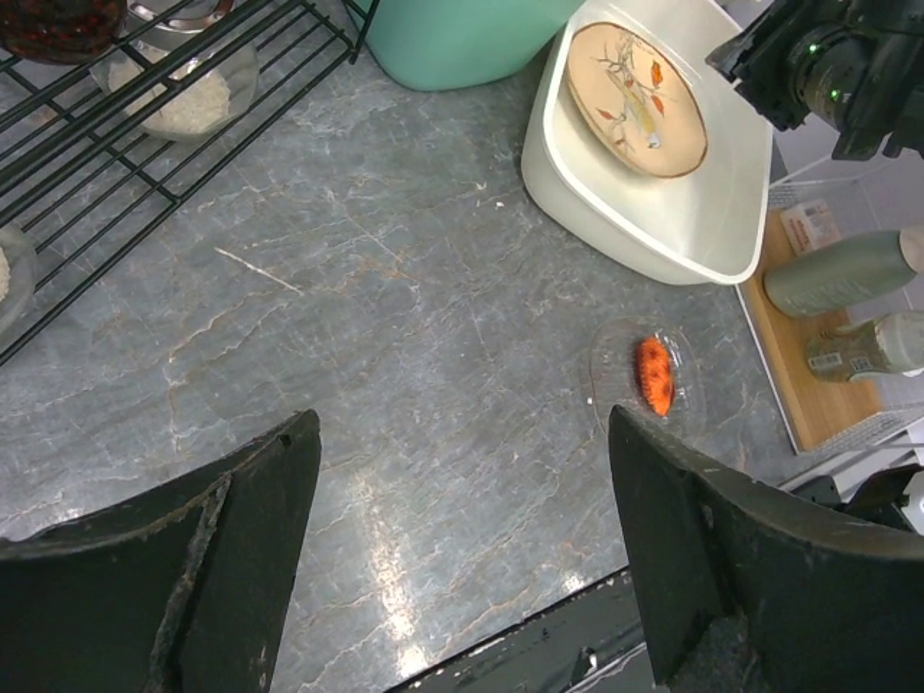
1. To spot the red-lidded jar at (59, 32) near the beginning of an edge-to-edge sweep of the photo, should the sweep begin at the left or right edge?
left
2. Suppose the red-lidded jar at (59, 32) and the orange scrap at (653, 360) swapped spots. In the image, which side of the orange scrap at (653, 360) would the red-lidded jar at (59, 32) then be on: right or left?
right
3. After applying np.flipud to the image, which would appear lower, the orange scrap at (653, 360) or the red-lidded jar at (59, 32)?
the red-lidded jar
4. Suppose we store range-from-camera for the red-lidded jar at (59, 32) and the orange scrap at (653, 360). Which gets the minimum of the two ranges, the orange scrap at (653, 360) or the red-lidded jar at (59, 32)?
the red-lidded jar
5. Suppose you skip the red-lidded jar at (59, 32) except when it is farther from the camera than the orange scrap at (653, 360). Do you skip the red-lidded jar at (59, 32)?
yes
